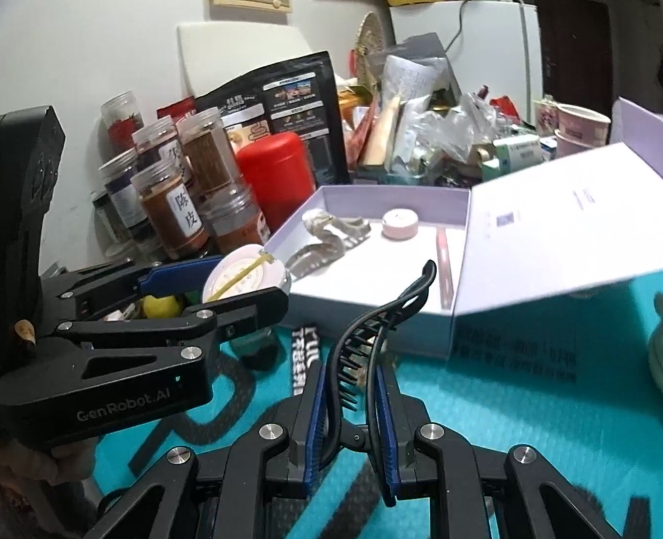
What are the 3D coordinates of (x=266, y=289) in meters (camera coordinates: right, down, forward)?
(-0.031, 0.009, 0.143)

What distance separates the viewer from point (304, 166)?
0.421 meters

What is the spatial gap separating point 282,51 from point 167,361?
0.725 meters

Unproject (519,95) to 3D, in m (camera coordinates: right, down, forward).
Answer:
(0.613, -0.602, 0.769)

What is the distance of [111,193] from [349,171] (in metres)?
0.387

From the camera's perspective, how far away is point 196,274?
0.177m

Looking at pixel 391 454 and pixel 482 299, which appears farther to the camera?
pixel 482 299

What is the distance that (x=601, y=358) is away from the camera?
19.5cm

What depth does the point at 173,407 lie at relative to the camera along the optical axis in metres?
0.082

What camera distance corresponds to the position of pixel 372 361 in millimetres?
117

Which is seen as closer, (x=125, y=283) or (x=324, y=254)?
(x=125, y=283)

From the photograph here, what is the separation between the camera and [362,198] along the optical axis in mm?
444

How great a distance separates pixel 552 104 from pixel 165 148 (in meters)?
0.861

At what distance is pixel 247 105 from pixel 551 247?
48.0 cm

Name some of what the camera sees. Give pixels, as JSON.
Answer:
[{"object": "white wall", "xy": [83, 51]}]

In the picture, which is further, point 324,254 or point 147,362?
point 324,254

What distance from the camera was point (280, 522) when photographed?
0.548ft

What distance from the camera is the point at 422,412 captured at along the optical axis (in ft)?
0.271
